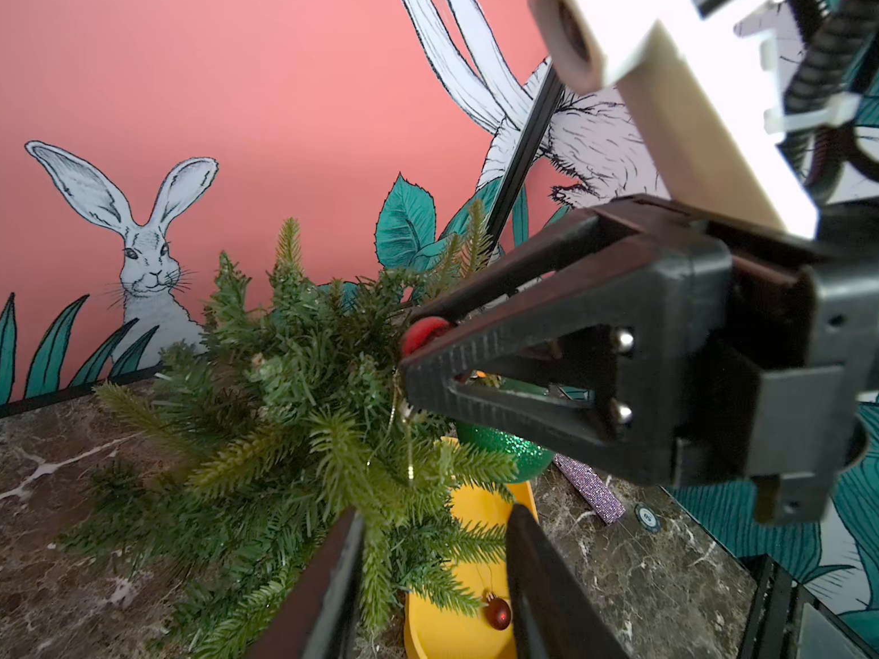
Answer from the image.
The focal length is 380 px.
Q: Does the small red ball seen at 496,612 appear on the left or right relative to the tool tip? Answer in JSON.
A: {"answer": "right"}
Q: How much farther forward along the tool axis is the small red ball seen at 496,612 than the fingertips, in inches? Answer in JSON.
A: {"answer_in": 7}
